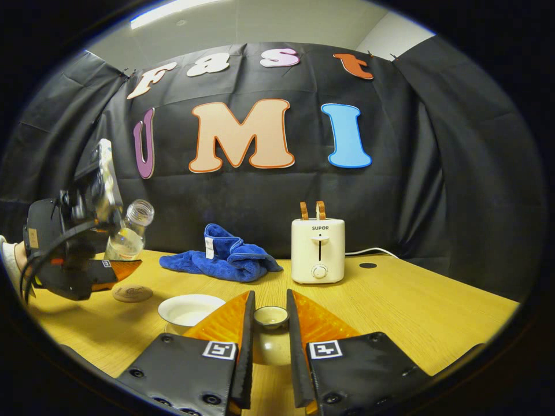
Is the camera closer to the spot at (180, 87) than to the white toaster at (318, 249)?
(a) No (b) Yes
a
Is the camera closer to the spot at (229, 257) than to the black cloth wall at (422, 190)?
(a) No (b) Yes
b
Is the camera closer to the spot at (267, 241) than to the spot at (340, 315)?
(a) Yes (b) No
b
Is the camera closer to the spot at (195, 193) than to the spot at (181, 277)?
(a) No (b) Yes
a
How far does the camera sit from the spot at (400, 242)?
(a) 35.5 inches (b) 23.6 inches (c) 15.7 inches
b
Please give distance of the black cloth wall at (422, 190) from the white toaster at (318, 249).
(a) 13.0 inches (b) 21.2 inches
b
